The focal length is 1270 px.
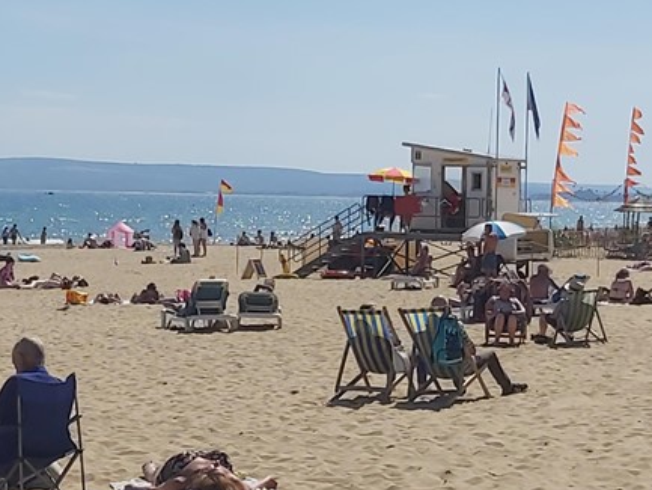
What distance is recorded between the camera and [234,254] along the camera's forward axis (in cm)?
3854

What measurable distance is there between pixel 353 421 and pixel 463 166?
59.4 ft

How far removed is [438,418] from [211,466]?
2835 millimetres

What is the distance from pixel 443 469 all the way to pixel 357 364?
3459 millimetres

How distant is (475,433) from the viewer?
27.7 ft

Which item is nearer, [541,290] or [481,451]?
[481,451]

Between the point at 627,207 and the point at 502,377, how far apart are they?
87.6 feet

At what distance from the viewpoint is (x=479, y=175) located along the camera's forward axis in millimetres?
26615

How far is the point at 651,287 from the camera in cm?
2260

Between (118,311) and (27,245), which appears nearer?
(118,311)

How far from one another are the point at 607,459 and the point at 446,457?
96cm

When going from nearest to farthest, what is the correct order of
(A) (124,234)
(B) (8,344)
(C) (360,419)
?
(C) (360,419), (B) (8,344), (A) (124,234)

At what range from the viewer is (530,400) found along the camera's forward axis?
983cm

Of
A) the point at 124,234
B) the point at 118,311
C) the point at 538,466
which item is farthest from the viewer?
the point at 124,234

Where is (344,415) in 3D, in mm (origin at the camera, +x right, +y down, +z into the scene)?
(132, 1242, 9256)

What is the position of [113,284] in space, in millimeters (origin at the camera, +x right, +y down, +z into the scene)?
(-4223, 779, 25322)

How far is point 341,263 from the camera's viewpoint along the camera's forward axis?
25.8 meters

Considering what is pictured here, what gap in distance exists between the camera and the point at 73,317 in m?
17.6

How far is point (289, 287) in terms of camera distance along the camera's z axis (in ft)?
74.2

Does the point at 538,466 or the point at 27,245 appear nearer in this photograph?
the point at 538,466

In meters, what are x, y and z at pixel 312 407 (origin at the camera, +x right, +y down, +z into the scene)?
(-0.10, 1.23, 9.64)

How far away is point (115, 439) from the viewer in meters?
8.29

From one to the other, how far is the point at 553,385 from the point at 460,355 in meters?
1.13
